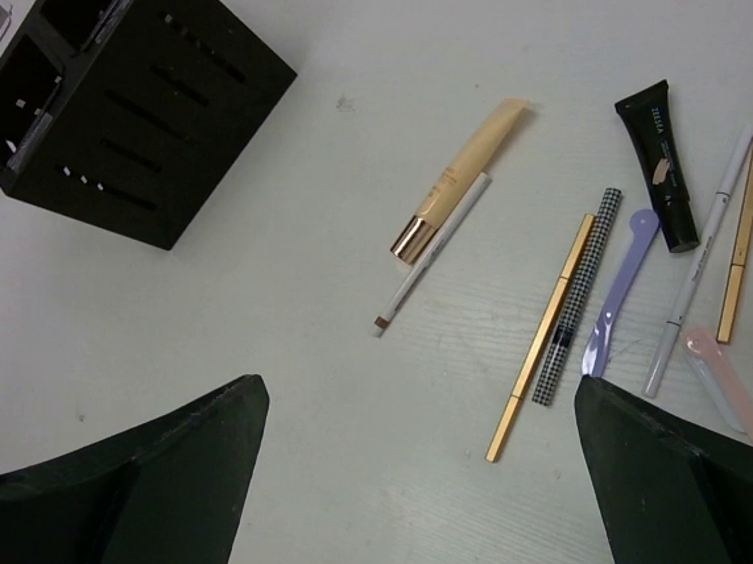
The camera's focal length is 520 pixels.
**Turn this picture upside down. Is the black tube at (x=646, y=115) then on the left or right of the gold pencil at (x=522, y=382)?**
Left

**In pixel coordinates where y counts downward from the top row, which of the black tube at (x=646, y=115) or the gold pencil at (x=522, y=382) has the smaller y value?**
The black tube

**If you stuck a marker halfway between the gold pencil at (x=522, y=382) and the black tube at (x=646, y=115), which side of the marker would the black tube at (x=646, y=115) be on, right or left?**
Right

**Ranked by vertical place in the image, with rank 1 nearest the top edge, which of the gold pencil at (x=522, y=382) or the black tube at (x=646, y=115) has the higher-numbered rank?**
The gold pencil

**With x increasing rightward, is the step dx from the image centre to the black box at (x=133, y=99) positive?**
No

